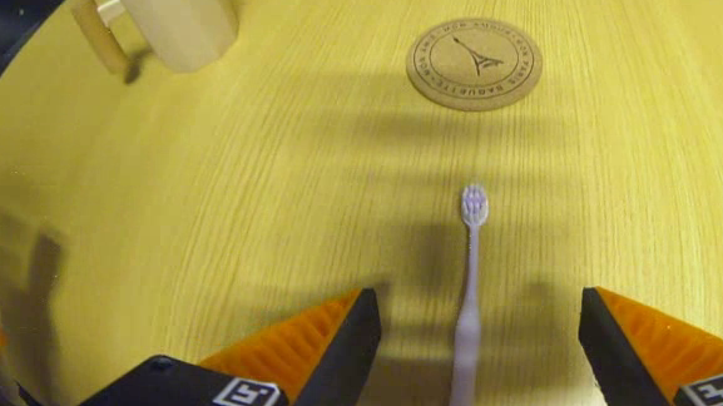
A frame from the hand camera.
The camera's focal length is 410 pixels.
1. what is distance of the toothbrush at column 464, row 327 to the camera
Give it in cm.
about 17.2cm
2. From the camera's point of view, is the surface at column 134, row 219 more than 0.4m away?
no
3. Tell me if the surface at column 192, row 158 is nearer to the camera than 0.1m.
no
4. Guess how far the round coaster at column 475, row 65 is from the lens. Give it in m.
about 0.245m
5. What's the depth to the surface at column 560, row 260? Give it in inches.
about 7.0in
